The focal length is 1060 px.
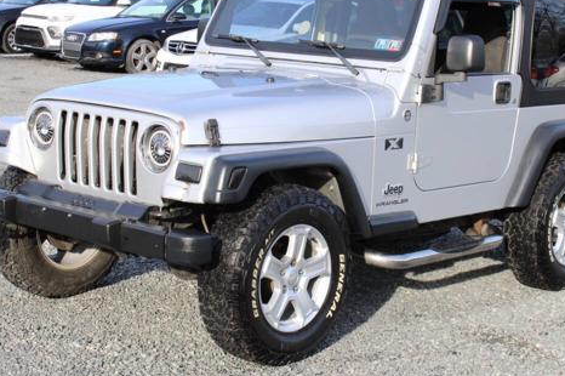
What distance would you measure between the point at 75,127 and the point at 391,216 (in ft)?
5.49

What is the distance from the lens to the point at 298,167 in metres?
5.00

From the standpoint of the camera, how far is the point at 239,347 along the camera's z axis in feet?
15.9

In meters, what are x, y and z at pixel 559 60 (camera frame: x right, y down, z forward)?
(1.73, -0.80, 6.58)

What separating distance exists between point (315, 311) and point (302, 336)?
154 millimetres

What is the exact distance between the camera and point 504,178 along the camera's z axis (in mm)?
6237

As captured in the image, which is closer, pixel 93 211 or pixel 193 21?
pixel 93 211

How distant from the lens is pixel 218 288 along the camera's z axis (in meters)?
4.73

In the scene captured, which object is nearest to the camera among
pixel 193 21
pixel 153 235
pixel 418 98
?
pixel 153 235

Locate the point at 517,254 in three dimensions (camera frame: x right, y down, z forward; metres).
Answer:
(1.42, 0.40, 6.42)

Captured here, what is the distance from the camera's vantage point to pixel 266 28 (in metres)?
6.24

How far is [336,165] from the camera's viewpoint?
16.7ft

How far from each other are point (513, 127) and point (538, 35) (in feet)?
2.03

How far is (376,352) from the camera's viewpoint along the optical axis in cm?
536

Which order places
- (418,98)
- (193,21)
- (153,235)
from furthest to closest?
1. (193,21)
2. (418,98)
3. (153,235)

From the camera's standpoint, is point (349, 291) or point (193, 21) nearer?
point (349, 291)

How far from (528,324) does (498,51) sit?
1599 mm

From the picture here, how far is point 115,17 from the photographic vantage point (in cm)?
1952

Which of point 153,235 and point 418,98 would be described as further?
point 418,98

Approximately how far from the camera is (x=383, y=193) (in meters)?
5.45

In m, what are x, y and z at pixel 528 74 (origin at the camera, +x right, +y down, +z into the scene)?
(1.47, -0.68, 6.30)

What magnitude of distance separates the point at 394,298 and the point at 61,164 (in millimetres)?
2187

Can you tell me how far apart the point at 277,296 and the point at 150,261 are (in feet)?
6.33
